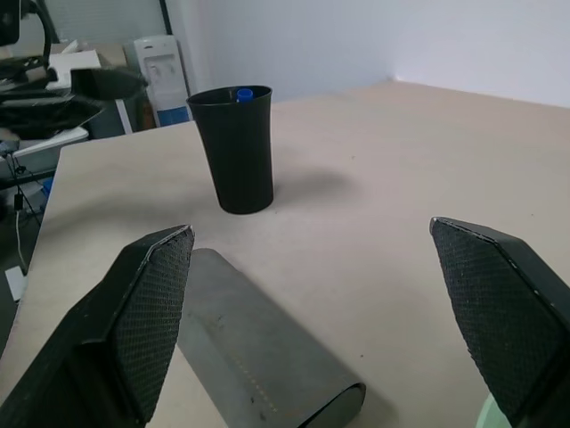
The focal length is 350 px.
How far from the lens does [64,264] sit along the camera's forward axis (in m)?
0.336

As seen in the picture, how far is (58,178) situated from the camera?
1.787ft

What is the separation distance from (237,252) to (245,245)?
1.2 centimetres

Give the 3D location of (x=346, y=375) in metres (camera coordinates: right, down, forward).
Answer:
(0.030, 0.074, 0.161)

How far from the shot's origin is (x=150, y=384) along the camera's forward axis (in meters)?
0.069

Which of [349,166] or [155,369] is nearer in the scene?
[155,369]

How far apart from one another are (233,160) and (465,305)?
280 mm

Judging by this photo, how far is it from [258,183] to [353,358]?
0.203 meters

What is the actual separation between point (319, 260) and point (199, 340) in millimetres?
132

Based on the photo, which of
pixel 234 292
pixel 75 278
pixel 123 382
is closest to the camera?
pixel 123 382

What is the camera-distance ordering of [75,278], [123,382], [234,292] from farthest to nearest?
[75,278], [234,292], [123,382]

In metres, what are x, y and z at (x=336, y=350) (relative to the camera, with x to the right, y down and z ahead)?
(0.034, 0.084, 0.216)

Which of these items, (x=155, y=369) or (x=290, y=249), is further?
(x=290, y=249)

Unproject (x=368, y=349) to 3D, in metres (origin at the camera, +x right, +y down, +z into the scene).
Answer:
(0.053, 0.081, 0.211)

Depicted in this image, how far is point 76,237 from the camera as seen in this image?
1.234 feet

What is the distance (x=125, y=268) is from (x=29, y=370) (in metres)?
0.022

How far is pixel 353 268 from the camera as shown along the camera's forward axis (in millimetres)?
283

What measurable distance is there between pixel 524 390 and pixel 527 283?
2.0cm

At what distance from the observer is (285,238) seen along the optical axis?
334mm

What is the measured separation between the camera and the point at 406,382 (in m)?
0.187

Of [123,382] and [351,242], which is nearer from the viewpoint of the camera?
[123,382]

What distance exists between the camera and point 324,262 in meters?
0.295

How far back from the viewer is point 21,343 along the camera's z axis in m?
0.253
